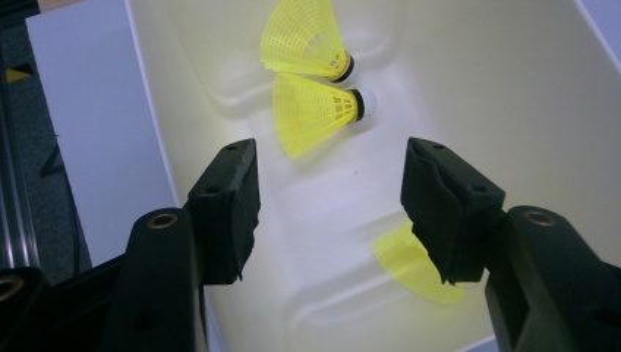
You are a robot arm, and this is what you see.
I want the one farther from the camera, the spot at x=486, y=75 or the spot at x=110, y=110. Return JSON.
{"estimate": "spot at x=110, y=110"}
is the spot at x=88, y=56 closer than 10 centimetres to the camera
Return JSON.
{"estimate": false}
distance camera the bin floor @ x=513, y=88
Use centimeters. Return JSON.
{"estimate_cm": 18.1}
